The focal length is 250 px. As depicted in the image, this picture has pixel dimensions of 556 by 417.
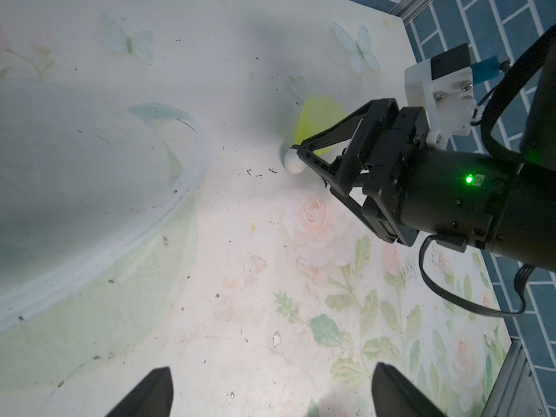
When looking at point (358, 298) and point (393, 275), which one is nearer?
point (358, 298)

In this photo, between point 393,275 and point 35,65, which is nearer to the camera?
point 35,65

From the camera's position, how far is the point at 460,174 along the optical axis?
0.151 m

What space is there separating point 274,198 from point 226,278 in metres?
0.097

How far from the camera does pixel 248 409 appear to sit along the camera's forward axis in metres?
0.210

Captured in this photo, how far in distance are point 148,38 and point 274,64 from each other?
0.470ft

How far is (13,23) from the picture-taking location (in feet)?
0.610

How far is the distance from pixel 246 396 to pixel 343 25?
50.8 cm

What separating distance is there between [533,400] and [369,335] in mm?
556

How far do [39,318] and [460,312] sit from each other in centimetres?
57.6

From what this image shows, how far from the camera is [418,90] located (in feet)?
0.646

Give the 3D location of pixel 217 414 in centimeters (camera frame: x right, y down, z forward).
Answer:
(-4.9, 15.8, 19.6)

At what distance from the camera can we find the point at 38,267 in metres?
0.159

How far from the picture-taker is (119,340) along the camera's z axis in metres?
0.173

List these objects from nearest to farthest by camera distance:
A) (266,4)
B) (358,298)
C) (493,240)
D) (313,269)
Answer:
1. (493,240)
2. (313,269)
3. (358,298)
4. (266,4)

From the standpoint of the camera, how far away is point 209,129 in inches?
9.99

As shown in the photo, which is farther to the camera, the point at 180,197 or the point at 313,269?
the point at 313,269

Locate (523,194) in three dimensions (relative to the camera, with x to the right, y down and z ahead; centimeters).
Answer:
(12.4, -0.6, 13.2)

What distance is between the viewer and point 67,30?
8.05 inches

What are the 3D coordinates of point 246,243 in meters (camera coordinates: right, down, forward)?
(-0.032, 0.034, 0.246)

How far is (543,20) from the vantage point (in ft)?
1.451

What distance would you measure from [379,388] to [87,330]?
0.608 ft

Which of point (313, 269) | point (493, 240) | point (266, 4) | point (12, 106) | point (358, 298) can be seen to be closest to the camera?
point (493, 240)
